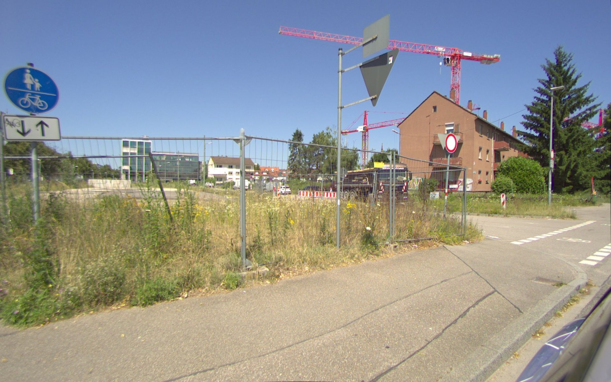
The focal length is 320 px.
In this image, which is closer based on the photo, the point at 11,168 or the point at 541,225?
the point at 541,225

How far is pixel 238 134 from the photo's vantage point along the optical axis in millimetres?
4341

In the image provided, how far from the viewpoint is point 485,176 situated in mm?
39722

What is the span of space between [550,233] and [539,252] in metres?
4.63

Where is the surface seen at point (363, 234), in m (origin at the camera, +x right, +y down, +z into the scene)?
(1.24, 0.90, 6.31)

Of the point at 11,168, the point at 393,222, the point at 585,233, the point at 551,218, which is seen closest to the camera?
the point at 393,222

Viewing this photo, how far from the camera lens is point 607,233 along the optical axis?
1100 cm

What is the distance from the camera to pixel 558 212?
16.9 m

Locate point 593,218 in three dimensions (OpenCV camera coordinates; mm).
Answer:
(14954, 1539, 16202)

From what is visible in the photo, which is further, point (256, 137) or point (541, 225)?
point (541, 225)

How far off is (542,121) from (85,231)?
160ft

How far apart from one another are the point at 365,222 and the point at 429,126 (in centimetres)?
3725

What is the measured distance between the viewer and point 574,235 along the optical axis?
34.3 feet

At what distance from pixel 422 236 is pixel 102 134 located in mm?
6354

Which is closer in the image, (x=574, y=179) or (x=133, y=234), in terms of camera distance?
(x=133, y=234)

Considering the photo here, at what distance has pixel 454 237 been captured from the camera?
26.0ft

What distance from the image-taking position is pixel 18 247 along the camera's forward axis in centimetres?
390

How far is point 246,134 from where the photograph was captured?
4.43m

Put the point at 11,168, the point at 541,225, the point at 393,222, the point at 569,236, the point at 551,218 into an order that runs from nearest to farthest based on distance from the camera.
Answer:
the point at 393,222
the point at 569,236
the point at 541,225
the point at 551,218
the point at 11,168

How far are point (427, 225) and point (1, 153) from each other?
85.5 m

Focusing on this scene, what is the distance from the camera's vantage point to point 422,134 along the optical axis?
4044cm

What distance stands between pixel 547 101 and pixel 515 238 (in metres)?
39.5

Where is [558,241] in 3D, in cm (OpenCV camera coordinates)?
(740, 149, 911)
